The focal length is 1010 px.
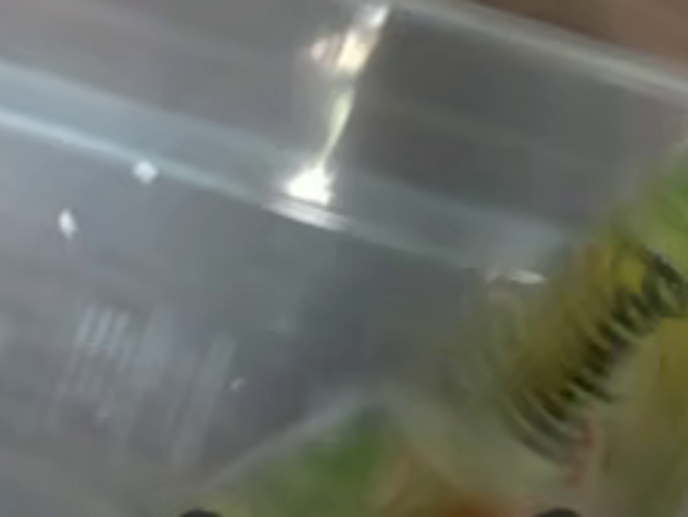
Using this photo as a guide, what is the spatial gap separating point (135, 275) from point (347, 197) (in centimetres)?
6.1

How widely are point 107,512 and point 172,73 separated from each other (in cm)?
10.6

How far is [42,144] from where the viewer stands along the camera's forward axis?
279mm

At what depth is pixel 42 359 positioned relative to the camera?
0.259 meters

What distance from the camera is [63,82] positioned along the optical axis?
25.6cm

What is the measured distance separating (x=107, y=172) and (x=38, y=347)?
5.1 cm

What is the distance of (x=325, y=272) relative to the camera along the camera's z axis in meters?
0.274

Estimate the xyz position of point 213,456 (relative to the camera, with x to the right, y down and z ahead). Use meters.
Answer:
(-0.032, 0.049, 0.256)

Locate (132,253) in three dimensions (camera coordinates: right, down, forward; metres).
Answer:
(-0.056, -0.002, 0.271)

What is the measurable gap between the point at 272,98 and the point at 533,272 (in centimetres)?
9.0

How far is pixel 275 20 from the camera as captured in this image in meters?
0.204

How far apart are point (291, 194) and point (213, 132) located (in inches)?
1.19

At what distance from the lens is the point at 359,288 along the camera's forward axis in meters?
0.274

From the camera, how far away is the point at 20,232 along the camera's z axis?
270 mm

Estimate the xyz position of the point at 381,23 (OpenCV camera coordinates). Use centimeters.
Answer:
(0.7, -4.6, 19.6)

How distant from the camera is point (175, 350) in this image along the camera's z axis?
264mm

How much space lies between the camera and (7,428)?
25.2cm
